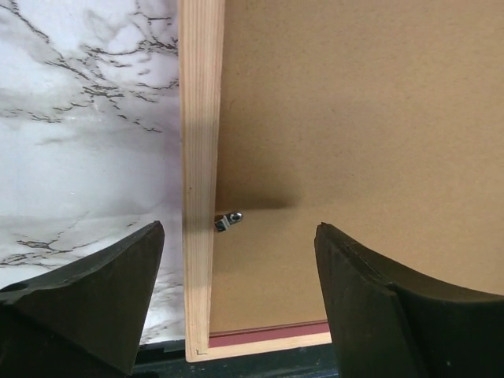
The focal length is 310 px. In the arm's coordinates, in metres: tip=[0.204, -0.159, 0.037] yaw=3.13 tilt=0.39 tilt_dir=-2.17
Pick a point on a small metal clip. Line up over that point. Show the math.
Small metal clip: at (224, 220)
Where the gripper would land: (233, 206)
Offset right in the picture ≈ -0.005 m
Offset up in the picture ≈ -0.008 m
Picture right, in the arm's axes = (cos(yaw), sin(yaw)) = (cos(3.13), sin(3.13)) = (-1.000, 0.012)
Picture up, in the arm's axes = (-sin(yaw), cos(yaw)) = (-0.012, -1.000)
Move = offset right × picture right + offset up × picture up = -0.005 × (-1.000, 0.012) + (-0.008) × (-0.012, -1.000) = (0.005, 0.008) m
New position = tip + move = (0.204, -0.159) + (0.005, 0.008) = (0.209, -0.151) m
Length of the move = √(0.005² + 0.008²) = 0.009 m
Lined up before moving (within 0.02 m)? 0.009 < 0.02, so yes
